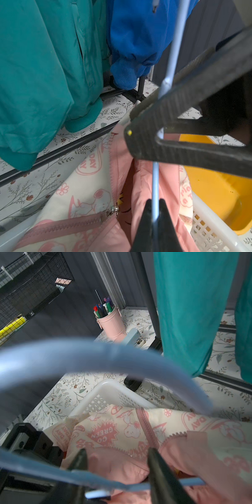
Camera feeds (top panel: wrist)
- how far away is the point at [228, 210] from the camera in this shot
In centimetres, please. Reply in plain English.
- Measured from the camera, the point at [228, 210] is 29.6 cm away.
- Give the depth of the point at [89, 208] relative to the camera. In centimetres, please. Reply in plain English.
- From the viewpoint of this photo, the point at [89, 208] is 20.3 cm away.
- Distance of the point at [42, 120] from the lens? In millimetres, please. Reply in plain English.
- The range from the camera to the point at [42, 120] is 177 mm.
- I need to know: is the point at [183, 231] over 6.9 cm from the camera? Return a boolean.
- true
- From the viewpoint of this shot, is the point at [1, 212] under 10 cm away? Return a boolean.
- false
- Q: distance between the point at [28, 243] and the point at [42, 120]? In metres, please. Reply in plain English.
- The direct distance between the point at [28, 243] and the point at [42, 120] works out to 0.125 m.
